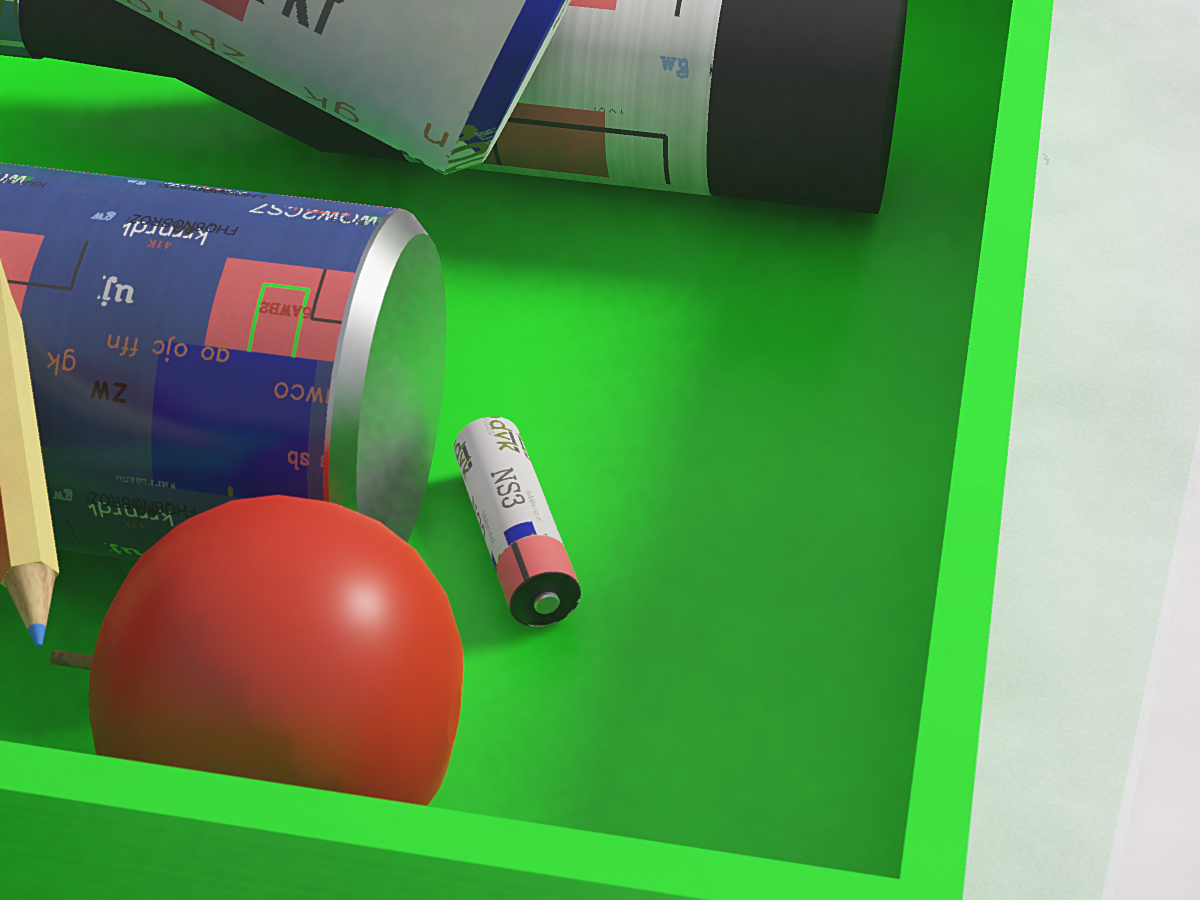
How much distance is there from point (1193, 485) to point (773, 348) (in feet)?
0.32

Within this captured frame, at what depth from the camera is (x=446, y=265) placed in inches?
21.77

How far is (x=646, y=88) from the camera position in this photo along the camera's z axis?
538 millimetres

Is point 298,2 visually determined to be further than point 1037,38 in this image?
No

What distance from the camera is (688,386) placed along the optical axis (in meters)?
0.52

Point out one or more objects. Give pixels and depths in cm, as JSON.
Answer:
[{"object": "battery", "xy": [516, 522], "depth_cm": 46.1}]

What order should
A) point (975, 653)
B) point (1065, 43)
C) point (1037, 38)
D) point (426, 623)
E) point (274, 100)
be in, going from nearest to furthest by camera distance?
point (975, 653)
point (426, 623)
point (1037, 38)
point (274, 100)
point (1065, 43)

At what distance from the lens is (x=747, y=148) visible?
1.776 feet

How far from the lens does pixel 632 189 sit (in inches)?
22.78

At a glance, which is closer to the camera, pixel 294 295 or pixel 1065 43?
pixel 294 295

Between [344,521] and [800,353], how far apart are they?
0.548ft

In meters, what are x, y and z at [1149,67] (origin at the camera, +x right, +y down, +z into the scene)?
(0.148, -0.103, 0.631)

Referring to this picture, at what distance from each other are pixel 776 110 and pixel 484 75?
97 mm

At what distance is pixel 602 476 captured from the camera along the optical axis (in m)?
0.49

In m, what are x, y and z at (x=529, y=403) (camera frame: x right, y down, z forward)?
(-0.015, -0.010, 0.513)

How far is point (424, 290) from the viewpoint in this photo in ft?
1.50

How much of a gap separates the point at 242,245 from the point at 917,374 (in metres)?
0.17

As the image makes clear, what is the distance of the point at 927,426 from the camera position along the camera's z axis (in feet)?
1.66
